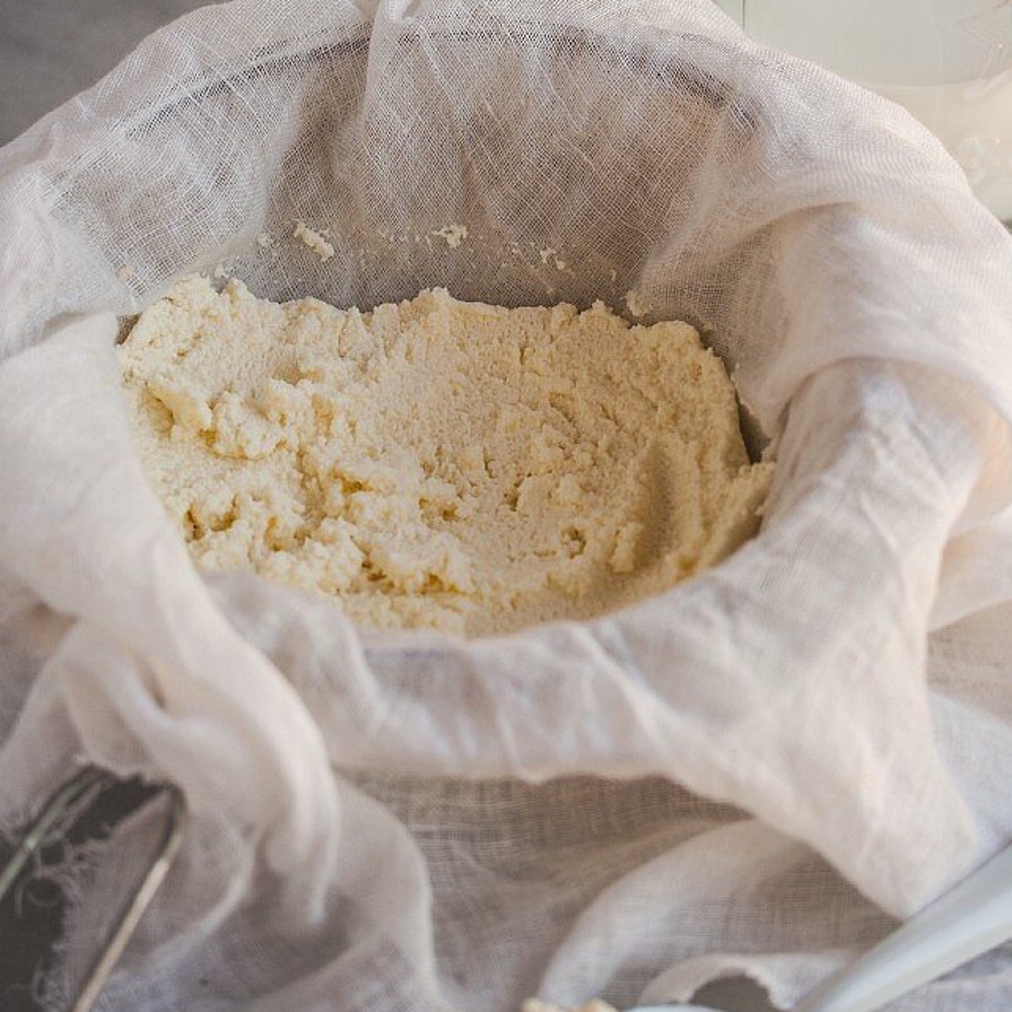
the crumbled cheese near <443, 454> further than 140 centimetres from cam
Return a boolean. Answer: false
From the camera, how far is the spot at pixel <364, 70>? Round it. Spell it out. Answer: seventy-one centimetres
For this image, determine the depth of the spot at pixel <584, 44>. Round it. Spell it out. Answer: sixty-nine centimetres
How far does the camera sit from the spot at pixel <550, 213>? Round it. Spell it out. Answer: seventy-two centimetres
What's the as-the-crow-flies distance from the spot at pixel <816, 210> to the crumbled cheese near <443, 454>? Round it. Spell it out. Answer: eleven centimetres
what is distance between the spot at pixel <550, 213> and the spot at pixel <584, 44>
Round it. Spell it out. Answer: five centimetres
Please tell me the depth of the spot at pixel <816, 210> as seen from the camera. Round it. Spell it out. Answer: sixty-six centimetres
